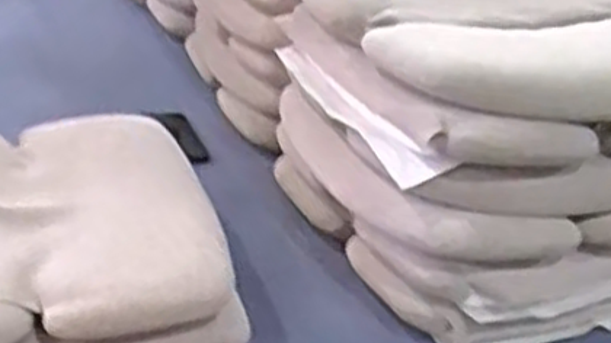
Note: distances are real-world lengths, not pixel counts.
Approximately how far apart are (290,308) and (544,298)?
294 mm

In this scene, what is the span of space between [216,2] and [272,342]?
28.33 inches

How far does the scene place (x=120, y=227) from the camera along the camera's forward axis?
41.58 inches

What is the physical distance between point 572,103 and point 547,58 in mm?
55

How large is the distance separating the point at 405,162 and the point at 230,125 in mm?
565

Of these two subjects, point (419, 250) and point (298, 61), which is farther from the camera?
point (298, 61)

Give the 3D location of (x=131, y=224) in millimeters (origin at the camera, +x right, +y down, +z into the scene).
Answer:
(-191, 58, 1057)

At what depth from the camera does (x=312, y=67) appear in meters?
1.241

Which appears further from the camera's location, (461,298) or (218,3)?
(218,3)

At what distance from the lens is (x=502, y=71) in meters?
1.057

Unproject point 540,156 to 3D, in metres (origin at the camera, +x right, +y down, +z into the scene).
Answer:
(0.249, -0.015, 1.050)

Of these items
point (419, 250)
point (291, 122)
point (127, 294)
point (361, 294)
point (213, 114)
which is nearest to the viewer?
point (127, 294)

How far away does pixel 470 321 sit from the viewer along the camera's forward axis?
3.607ft

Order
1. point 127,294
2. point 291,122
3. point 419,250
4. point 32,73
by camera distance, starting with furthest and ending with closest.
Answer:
1. point 32,73
2. point 291,122
3. point 419,250
4. point 127,294

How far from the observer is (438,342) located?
111.5 cm

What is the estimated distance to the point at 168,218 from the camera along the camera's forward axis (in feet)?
3.433

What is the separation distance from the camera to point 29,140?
1.218m

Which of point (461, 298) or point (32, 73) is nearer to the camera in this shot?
point (461, 298)

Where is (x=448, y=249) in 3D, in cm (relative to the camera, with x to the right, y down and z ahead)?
(15.2, 8.3, 104.0)

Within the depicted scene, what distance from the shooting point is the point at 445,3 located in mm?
1339

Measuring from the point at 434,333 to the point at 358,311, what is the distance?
101 millimetres

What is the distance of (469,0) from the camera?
4.416 feet

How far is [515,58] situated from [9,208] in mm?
580
